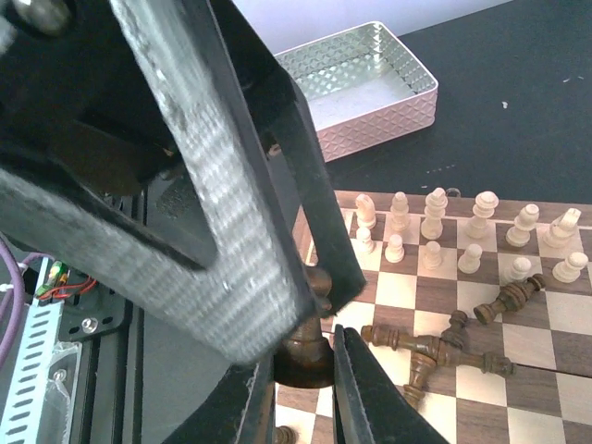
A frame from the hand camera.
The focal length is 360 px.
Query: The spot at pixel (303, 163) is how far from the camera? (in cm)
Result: Approximately 10.6 centimetres.
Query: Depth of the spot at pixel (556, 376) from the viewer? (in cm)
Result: Approximately 23.7 centimetres.
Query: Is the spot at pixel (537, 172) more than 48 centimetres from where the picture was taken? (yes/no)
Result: No.
